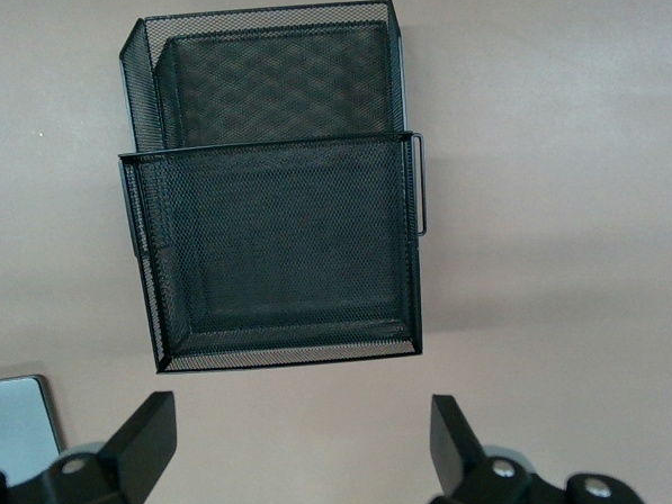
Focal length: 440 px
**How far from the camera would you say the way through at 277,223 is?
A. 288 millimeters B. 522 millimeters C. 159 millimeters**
B.

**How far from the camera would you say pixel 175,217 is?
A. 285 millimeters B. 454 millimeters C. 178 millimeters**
B.

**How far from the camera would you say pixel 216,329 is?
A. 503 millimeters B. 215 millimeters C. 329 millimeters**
A.

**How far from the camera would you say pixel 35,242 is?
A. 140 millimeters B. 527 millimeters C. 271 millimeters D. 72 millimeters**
B.

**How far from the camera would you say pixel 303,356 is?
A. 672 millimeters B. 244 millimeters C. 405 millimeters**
C.

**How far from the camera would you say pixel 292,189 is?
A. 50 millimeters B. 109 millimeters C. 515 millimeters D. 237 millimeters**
C.

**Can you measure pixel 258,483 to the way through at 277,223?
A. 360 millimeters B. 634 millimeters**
A.

